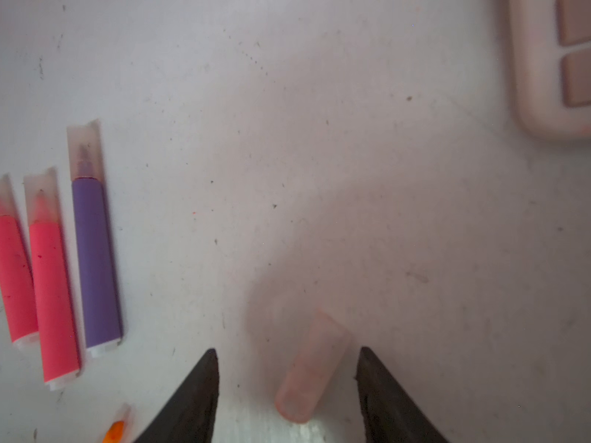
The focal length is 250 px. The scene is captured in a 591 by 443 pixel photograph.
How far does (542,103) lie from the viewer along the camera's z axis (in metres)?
0.08

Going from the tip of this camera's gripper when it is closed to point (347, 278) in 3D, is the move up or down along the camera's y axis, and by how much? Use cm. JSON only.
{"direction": "up", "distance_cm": 2.8}

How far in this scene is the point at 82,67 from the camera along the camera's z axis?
177 mm

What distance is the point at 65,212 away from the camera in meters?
0.17

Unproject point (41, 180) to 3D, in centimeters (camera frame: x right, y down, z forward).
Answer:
(-18.1, -2.8, 16.7)

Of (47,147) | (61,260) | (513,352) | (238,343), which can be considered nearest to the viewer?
(513,352)

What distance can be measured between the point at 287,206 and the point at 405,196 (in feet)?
0.16

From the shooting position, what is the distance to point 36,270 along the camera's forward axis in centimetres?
15.0

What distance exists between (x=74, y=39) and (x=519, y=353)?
31.8 centimetres

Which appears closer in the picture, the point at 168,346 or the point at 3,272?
the point at 168,346

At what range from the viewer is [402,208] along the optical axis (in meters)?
0.10

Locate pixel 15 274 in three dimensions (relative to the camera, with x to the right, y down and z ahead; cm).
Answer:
(-19.6, 3.5, 16.3)

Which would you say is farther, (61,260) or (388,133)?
(61,260)

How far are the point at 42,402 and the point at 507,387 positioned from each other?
253mm

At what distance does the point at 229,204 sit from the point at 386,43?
9.8 centimetres

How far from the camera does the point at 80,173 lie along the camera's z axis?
14.9 centimetres

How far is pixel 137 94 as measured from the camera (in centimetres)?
15.4

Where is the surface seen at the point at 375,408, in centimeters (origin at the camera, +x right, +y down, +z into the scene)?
(2.4, 5.4, 7.8)

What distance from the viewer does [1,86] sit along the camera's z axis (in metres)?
0.22

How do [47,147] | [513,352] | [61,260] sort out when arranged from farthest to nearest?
1. [47,147]
2. [61,260]
3. [513,352]

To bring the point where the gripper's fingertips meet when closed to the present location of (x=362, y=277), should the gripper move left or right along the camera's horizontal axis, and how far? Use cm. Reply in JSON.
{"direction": "right", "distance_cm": 3.3}

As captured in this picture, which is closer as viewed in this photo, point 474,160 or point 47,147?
point 474,160

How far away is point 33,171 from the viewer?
18.4cm

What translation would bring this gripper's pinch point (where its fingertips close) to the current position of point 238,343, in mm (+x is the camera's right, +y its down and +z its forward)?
(-21, 4, 21)

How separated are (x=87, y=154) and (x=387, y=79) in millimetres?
180

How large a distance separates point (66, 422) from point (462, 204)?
24.1 cm

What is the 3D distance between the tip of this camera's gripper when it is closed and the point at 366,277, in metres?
0.05
